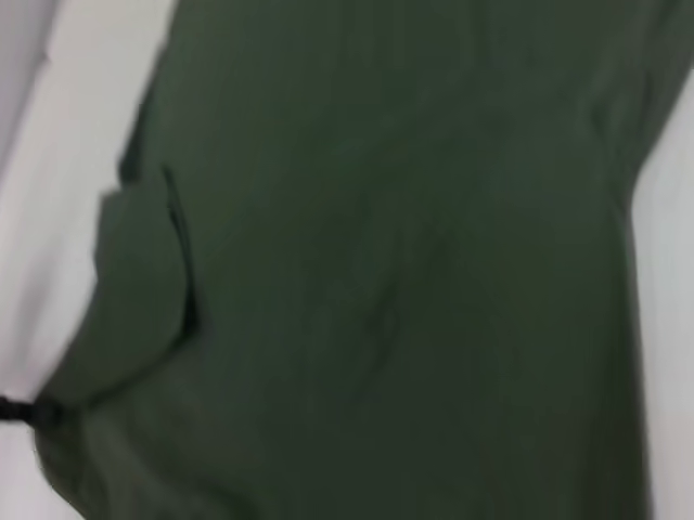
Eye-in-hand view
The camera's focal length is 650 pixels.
Pixel 338,144 has a depth from the camera of 456 mm.
In the depth comparison of pixel 394,101 and pixel 113,25, the closer one is pixel 394,101.
A straight line from pixel 338,144 to pixel 113,25 would be 486 mm long.
Seen from the camera, pixel 151,346 lies at a depth of 528 mm.
Pixel 656,472 lies at roughly 264 mm from the camera.
